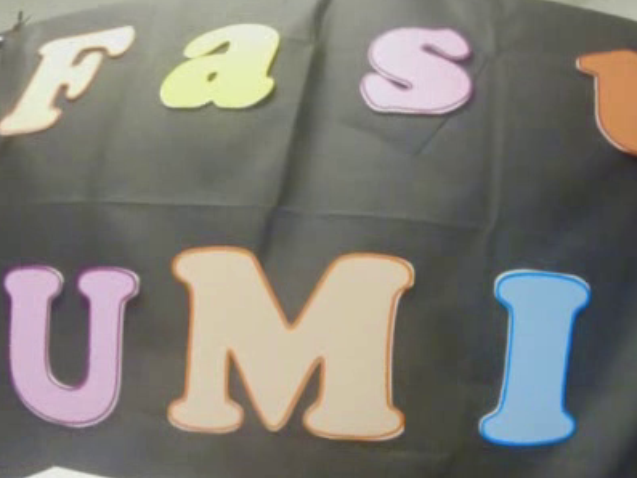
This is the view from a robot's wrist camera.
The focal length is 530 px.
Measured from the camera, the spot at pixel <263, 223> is 0.84 m away.
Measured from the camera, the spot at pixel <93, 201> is 0.89 m away.
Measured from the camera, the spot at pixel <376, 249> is 0.83 m away.
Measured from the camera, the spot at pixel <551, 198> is 0.81 m away.
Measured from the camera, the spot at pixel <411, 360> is 0.77 m away.
